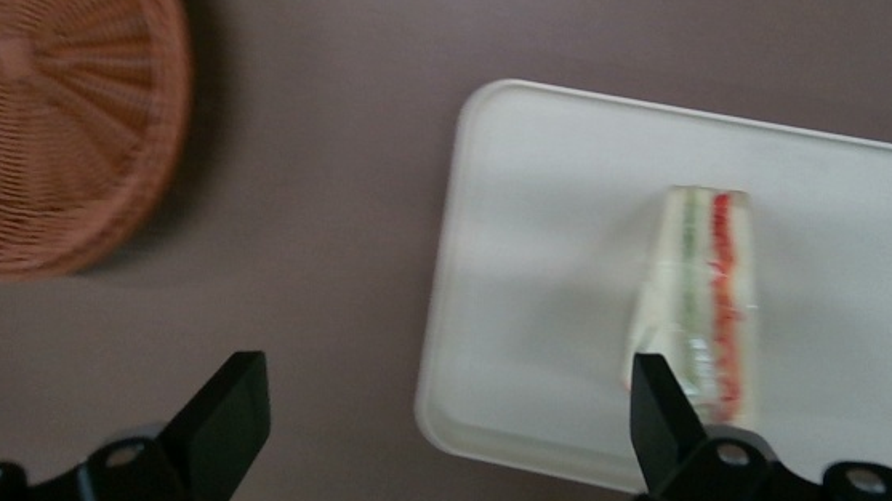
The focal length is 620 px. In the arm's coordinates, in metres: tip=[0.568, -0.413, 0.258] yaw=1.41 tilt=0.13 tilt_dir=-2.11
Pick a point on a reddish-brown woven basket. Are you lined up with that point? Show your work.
Reddish-brown woven basket: at (85, 29)
Going straight down, the gripper lands at: (524, 196)
Gap right in the image ≈ -0.291 m
Gap up in the image ≈ 0.112 m
Image right, in the arm's axes = (cos(yaw), sin(yaw)) = (cos(1.41), sin(1.41)) = (0.160, 0.987)
Image up, in the arm's axes = (-sin(yaw), cos(yaw)) = (-0.987, 0.160)
Move = gap right × image right + gap up × image up = -0.291 × (0.160, 0.987) + 0.112 × (-0.987, 0.160) = (-0.157, -0.269) m
New position = tip + move = (0.568, -0.413) + (-0.157, -0.269) = (0.411, -0.682) m
Length of the move = √((-0.157)² + (-0.269)²) = 0.311 m
Lined up (within 0.02 m)? 0.311 ≥ 0.02, so no
